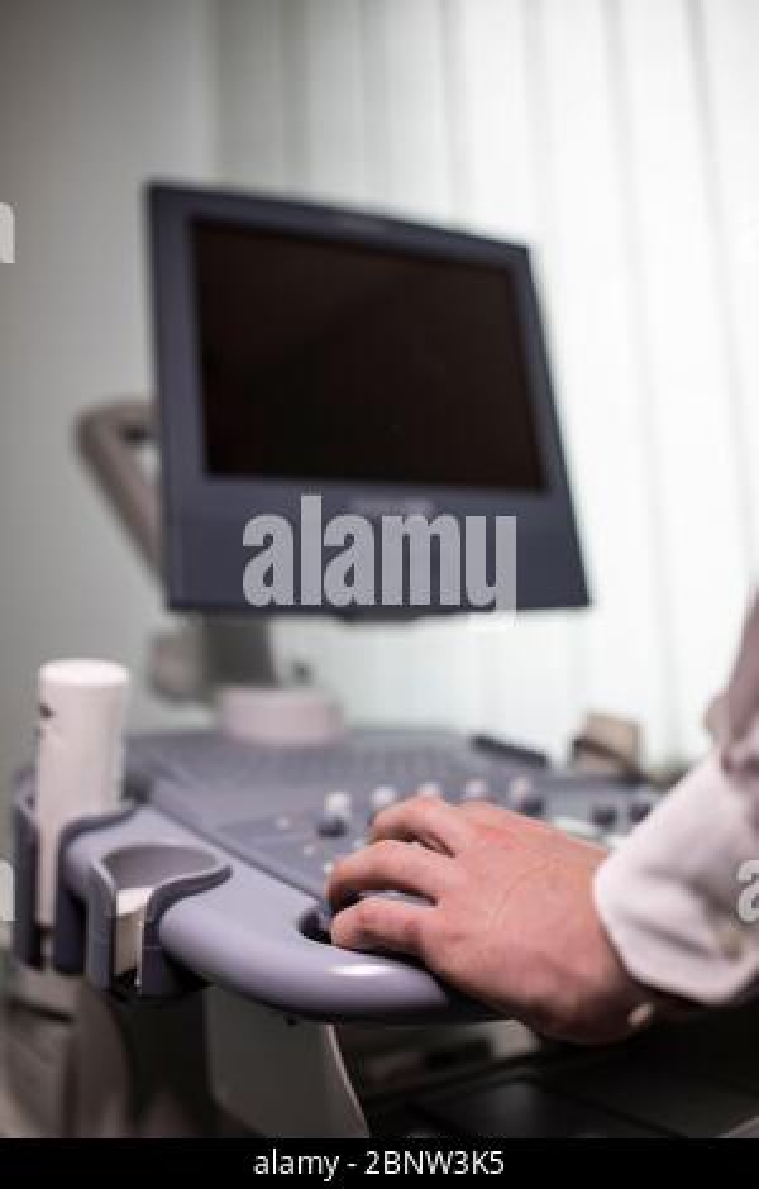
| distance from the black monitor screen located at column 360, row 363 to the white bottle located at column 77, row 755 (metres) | 0.44 |
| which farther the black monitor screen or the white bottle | black monitor screen |
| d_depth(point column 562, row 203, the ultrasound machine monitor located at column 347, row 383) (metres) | 0.26 |
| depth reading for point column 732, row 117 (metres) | 1.29 |
